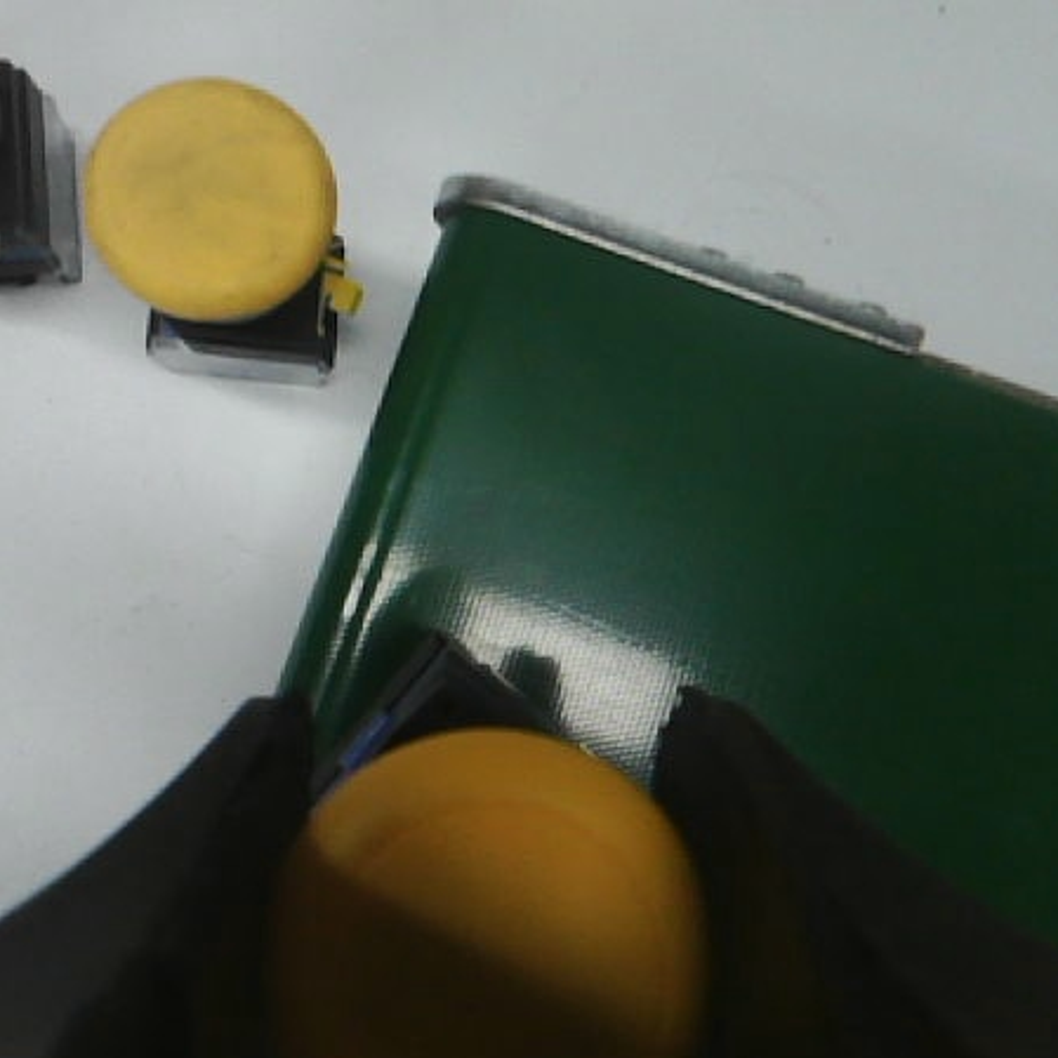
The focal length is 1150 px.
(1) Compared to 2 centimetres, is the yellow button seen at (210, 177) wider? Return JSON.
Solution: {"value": true}
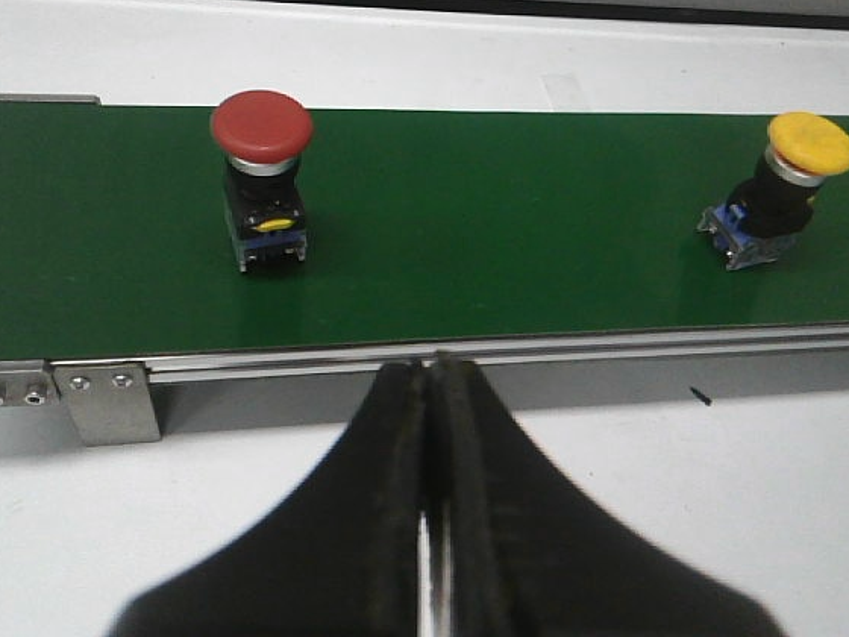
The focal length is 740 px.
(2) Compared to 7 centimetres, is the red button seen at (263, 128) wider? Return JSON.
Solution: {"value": false}
